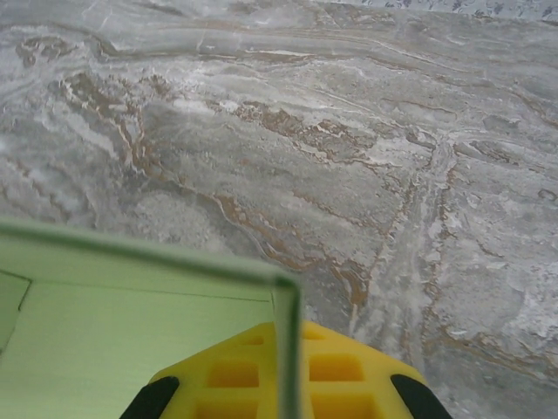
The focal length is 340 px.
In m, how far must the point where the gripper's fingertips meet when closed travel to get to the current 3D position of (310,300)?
0.119

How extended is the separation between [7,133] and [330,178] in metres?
0.257

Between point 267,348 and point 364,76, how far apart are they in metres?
0.312

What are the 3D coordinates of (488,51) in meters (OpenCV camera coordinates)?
(0.227, -0.172, 0.366)

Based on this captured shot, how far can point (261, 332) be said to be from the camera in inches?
3.31

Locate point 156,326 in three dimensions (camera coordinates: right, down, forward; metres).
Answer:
(-0.068, 0.064, 0.186)

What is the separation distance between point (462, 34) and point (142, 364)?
1.458 feet

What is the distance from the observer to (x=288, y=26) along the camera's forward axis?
0.369m

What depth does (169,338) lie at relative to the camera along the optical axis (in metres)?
0.183

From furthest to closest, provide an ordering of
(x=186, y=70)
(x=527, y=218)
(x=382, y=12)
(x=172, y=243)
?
(x=382, y=12) > (x=186, y=70) > (x=527, y=218) > (x=172, y=243)

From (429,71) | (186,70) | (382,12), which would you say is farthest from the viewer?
(382,12)

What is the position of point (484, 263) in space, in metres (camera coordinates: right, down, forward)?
(0.139, 0.036, 0.229)

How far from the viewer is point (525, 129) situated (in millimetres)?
303

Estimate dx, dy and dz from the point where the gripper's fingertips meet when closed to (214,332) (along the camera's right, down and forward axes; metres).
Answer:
(-0.037, 0.032, 0.093)

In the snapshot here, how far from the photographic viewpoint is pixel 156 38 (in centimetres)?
34.4

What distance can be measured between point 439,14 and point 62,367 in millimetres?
492

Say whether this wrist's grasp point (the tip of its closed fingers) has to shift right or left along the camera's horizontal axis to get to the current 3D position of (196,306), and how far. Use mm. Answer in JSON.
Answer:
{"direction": "left", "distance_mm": 48}

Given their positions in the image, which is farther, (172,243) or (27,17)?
(27,17)

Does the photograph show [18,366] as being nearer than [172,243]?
Yes

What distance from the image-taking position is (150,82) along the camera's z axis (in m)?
0.308

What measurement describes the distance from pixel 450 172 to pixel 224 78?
21.4cm

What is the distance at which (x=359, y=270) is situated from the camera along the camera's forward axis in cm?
22.2

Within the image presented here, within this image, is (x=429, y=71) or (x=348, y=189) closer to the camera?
(x=348, y=189)

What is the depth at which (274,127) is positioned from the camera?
286 mm

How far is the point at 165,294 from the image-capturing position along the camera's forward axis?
19.3cm

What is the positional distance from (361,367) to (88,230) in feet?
0.700

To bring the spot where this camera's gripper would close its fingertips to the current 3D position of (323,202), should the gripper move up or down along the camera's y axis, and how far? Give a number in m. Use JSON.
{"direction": "up", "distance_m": 0.040}
